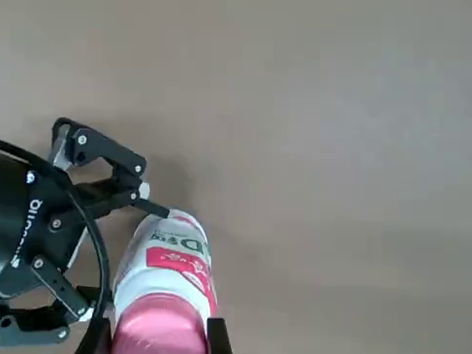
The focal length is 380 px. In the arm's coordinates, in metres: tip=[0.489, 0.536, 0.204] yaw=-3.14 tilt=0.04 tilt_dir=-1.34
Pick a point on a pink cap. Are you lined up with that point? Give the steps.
Pink cap: at (158, 345)
Going straight down, the gripper lands at: (161, 333)
Offset right in the image ≈ -0.001 m
Offset up in the image ≈ -0.002 m
Image right, in the arm's axes = (cos(yaw), sin(yaw)) = (cos(-3.14), sin(-3.14)) = (-1.000, -0.002)
Image up, in the arm's axes = (-sin(yaw), cos(yaw)) = (0.002, -1.000)
Move = offset right × image right + offset up × image up = -0.001 × (-1.000, -0.002) + (-0.002) × (0.002, -1.000) = (0.001, 0.002) m
Target = tip + move = (0.489, 0.536) + (0.001, 0.002) = (0.490, 0.538) m
Distance to move = √(0.001² + 0.002²) = 0.002 m
Lined up (within 0.02 m)? 0.002 < 0.02, so yes
